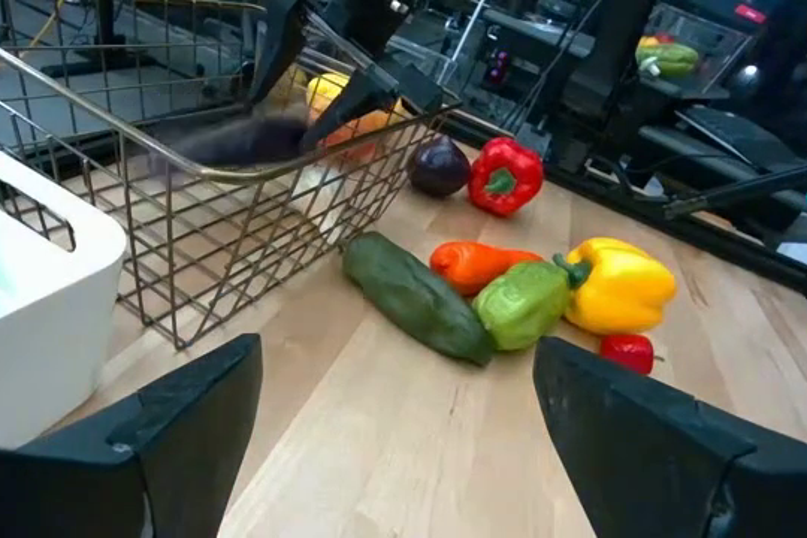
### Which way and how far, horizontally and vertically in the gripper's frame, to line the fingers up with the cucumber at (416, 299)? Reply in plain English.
The sideways and vertical offset from the gripper's axis to the cucumber at (416, 299) is 3.0cm right and 7.3cm down.

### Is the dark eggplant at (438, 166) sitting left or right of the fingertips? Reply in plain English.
Measured against the claw, the dark eggplant at (438, 166) lies right.

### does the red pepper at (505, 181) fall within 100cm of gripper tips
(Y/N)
Y.

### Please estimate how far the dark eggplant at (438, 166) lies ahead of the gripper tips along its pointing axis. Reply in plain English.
Along the tool axis, the dark eggplant at (438, 166) sits beyond the tool tip by 40.9cm.

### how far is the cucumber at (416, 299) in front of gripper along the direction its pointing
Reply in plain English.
Projected onto the approach axis, the distance from the fingertips to the cucumber at (416, 299) comes to 20.5cm.

